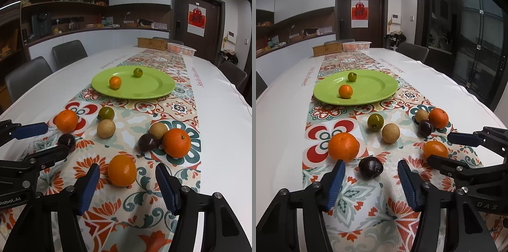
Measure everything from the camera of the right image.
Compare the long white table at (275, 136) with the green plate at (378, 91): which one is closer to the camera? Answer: The long white table is nearer the lens.
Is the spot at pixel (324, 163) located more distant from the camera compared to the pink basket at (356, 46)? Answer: no
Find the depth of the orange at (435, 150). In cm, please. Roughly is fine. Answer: About 14 cm from the camera.
